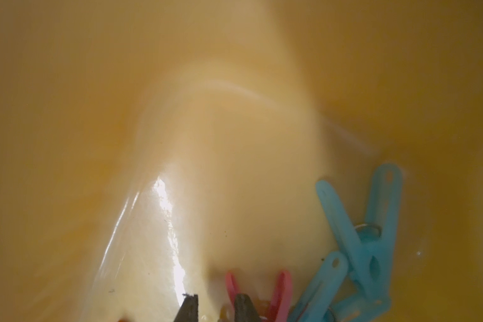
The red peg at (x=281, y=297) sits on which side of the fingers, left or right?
right
